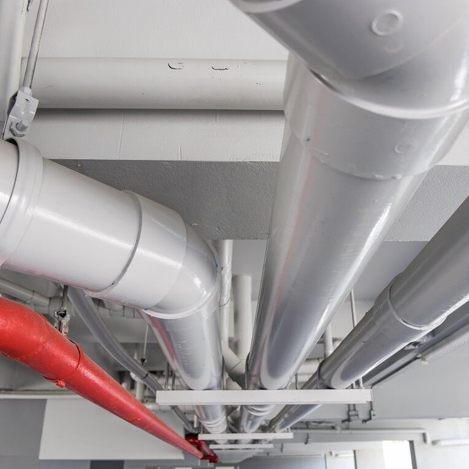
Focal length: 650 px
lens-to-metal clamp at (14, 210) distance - 33.2 inches
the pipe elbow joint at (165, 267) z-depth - 38.1 inches
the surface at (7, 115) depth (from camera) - 38.4 inches
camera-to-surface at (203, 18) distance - 43.9 inches
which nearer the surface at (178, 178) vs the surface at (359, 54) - the surface at (359, 54)
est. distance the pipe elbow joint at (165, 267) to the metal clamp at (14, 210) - 9.2 inches
